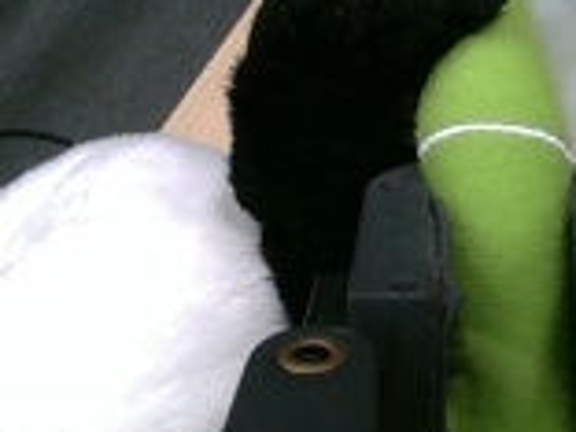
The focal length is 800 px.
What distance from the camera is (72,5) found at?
183.7cm

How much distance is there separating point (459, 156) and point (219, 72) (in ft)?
1.54

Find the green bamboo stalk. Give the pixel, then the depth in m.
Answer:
(496, 212), 0.095 m

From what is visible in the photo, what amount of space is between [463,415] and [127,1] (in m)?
1.79

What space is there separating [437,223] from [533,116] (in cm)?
2.5

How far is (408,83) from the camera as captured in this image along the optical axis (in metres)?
0.12

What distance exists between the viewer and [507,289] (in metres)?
0.09

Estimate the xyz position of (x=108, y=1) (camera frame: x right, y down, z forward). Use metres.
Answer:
(-0.375, -0.463, 1.805)

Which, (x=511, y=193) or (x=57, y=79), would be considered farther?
(x=57, y=79)

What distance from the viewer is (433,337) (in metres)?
0.07

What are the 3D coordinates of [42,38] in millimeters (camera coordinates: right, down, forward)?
(-510, -379, 1807)

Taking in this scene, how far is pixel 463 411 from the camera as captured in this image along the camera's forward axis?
9.0 cm

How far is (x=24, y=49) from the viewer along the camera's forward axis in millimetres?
1804

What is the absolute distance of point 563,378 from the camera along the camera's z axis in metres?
0.09

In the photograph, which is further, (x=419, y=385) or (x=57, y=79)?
(x=57, y=79)

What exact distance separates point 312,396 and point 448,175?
0.04 m

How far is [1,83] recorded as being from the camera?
176.0 centimetres

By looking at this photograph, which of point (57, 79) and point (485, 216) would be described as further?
point (57, 79)
